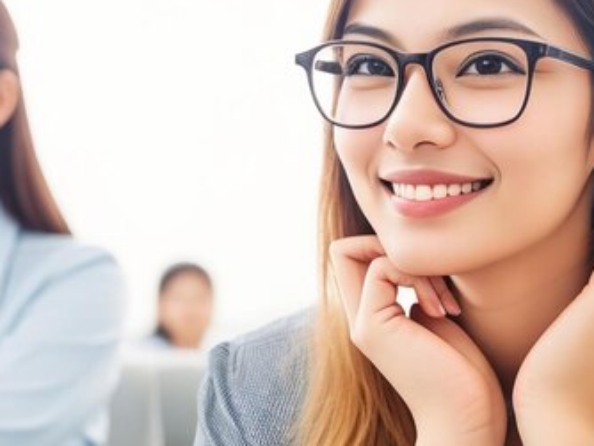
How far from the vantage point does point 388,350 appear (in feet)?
4.82

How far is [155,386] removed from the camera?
7.90 feet

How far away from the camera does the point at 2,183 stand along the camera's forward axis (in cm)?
263

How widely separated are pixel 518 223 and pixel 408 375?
19cm

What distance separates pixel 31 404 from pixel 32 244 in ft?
1.19

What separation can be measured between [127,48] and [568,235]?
5510mm

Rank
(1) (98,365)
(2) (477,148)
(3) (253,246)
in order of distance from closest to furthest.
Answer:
(2) (477,148)
(1) (98,365)
(3) (253,246)

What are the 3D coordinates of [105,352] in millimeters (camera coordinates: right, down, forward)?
(-331, 225, 2449)

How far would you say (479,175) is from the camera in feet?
4.58

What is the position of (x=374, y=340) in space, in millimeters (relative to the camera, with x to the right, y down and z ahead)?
(82, 124, 1480)

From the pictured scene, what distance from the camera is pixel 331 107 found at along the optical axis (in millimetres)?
1530

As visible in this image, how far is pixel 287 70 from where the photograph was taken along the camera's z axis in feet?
22.1

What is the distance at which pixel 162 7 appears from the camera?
22.4ft

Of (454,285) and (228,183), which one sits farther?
(228,183)

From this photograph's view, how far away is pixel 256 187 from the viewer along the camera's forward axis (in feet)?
22.1

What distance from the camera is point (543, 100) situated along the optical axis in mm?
1400

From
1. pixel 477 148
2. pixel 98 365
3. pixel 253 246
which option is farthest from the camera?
pixel 253 246

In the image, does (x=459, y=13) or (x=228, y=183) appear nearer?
(x=459, y=13)

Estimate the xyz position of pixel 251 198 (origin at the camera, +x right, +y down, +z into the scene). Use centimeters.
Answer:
(-22, -12, 675)

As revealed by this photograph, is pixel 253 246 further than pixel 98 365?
Yes

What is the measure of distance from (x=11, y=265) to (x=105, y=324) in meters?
0.20

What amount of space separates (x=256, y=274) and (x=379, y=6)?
534 centimetres

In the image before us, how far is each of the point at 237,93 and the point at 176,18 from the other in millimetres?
469
